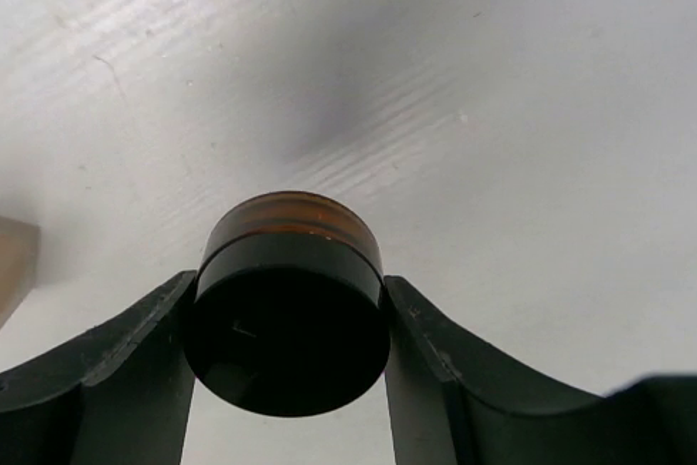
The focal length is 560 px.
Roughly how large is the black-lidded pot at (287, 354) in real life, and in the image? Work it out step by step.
Real span ~ 5.4 cm
Opposite edges: (271, 192), (295, 416)
Span in pixels = sqrt((295 - 271)**2 + (416 - 192)**2) = 225 px
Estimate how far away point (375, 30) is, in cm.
18.8
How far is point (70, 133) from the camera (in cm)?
20.2
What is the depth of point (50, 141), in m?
0.204
